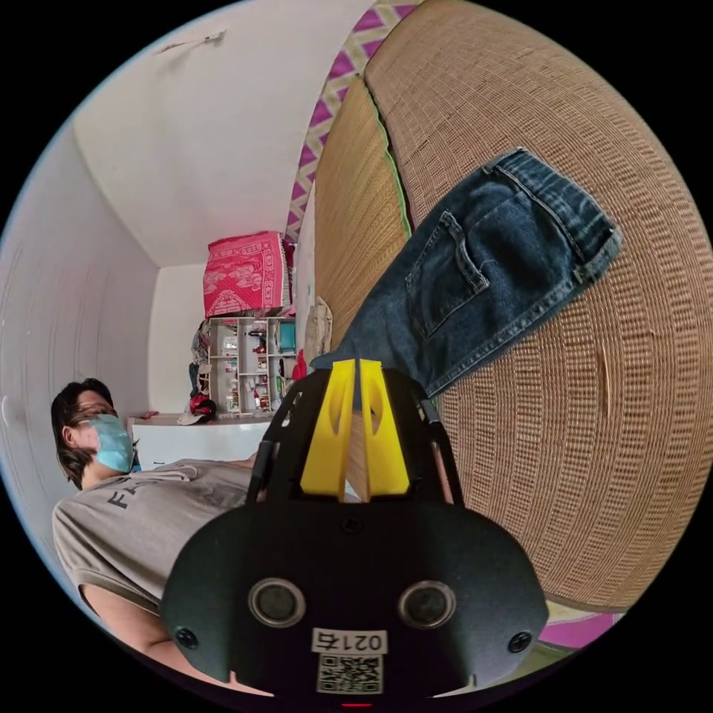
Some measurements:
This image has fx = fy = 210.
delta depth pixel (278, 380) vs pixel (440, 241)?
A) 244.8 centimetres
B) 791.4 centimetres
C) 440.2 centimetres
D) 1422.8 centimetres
A)
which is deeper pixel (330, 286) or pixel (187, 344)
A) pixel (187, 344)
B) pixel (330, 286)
A)
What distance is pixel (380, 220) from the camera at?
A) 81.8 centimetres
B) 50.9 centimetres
B)
